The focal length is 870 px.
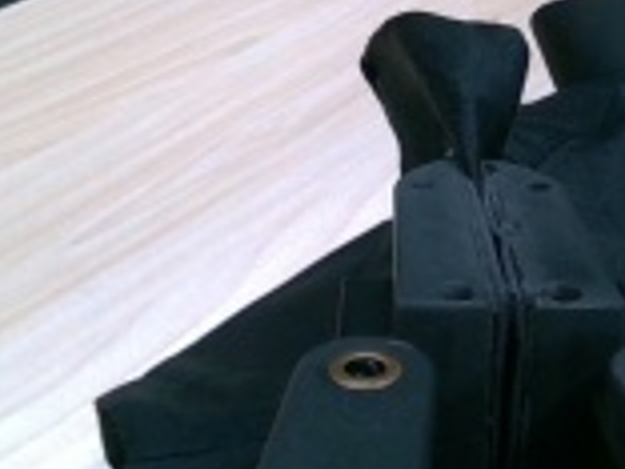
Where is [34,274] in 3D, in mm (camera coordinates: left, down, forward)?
(113, 16, 370)

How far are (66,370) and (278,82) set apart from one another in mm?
179

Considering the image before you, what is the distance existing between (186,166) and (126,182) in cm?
2.7

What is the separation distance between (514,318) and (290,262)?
282 millimetres

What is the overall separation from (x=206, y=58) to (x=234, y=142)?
6.7 centimetres

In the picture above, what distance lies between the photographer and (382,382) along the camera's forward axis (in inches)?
2.94

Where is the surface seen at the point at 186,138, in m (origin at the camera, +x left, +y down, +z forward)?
(0.058, -0.046, 0.417)

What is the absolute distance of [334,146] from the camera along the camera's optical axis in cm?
40.7

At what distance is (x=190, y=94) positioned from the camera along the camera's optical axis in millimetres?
437

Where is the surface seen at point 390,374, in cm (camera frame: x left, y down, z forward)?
(-0.7, 1.2, 7.6)

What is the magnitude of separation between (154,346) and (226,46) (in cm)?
18.5

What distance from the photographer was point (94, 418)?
327mm

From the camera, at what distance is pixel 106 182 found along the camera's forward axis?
15.77 inches

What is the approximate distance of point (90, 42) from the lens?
46.8 centimetres

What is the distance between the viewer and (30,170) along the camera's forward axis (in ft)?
1.341

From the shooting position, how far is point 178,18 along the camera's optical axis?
47.9 cm

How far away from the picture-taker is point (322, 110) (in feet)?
1.392

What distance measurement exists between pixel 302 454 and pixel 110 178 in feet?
1.150
